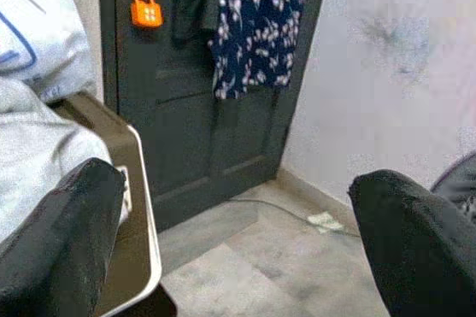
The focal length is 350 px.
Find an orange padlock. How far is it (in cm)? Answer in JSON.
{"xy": [146, 13], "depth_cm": 74.8}
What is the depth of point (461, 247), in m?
0.063
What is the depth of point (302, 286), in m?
1.032
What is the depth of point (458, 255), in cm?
6.2
